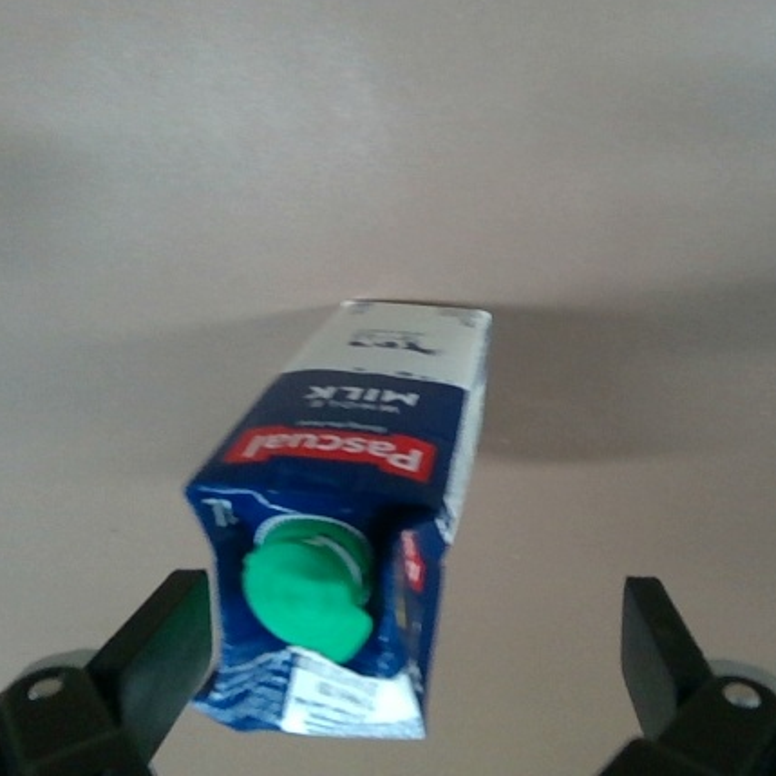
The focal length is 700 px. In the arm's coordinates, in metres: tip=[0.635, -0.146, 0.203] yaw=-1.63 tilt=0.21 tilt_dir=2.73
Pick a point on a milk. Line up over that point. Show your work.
Milk: pixel (353, 514)
Going straight down, the gripper lands at: (427, 566)
Gap right in the image ≈ -0.018 m
Gap up in the image ≈ 0.016 m
Image right, in the arm's axes = (cos(yaw), sin(yaw)) = (cos(-1.63), sin(-1.63)) = (-0.059, -0.998)
Image up, in the arm's axes = (-sin(yaw), cos(yaw)) = (0.998, -0.059)
Move = gap right × image right + gap up × image up = -0.018 × (-0.059, -0.998) + 0.016 × (0.998, -0.059) = (0.017, 0.017) m
Target = tip + move = (0.635, -0.146) + (0.017, 0.017) = (0.652, -0.129) m
Length of the move = √(0.017² + 0.017²) = 0.024 m
Lined up to begin with (within 0.02 m)? 0.024 ≥ 0.02, so no
